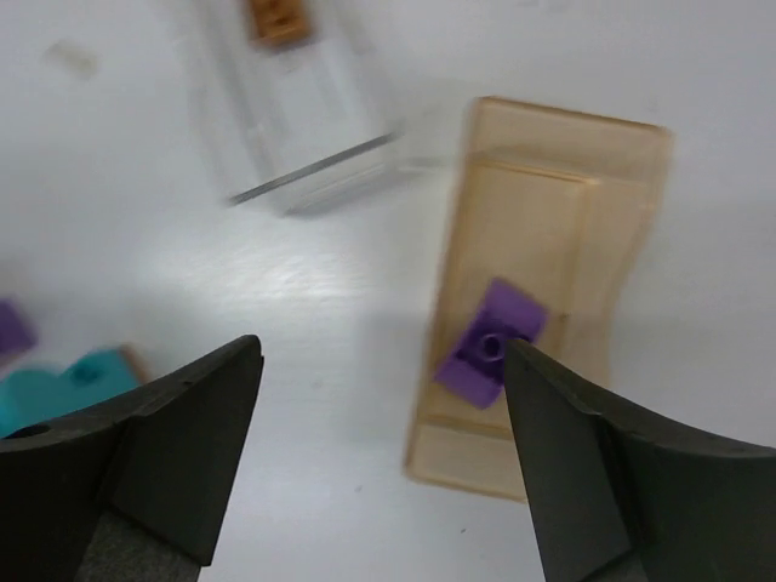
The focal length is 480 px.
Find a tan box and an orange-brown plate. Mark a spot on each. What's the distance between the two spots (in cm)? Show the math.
Tan box: at (546, 291), depth ≈ 25.4 cm
Orange-brown plate: at (279, 18), depth ≈ 24.9 cm
Difference in the image plane ≈ 20.2 cm
Depth difference = 25.4 - 24.9 = 0.5 cm
Straight-line distance = √(difference in the image plane² + depth difference²) = √(20.2² + 0.5²) = 20.2 cm
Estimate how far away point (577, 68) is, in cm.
25.2
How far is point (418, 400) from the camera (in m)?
0.258
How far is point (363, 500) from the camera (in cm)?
26.0
